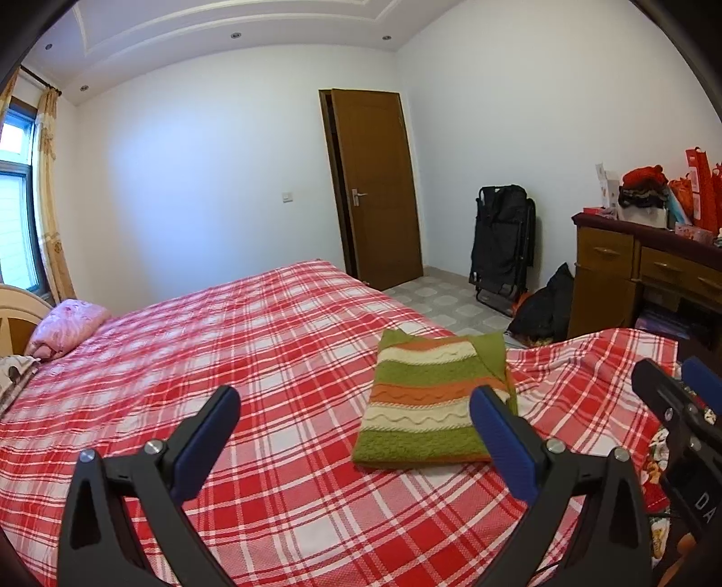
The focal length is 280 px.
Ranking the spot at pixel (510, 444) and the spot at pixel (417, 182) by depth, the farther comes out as the spot at pixel (417, 182).
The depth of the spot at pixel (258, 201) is 2.12 m.
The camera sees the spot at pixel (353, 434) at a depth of 0.35 m.
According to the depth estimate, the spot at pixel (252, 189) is 2.07 m from the camera.
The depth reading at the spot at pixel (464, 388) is 0.32 m.
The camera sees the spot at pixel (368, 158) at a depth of 2.28 m.
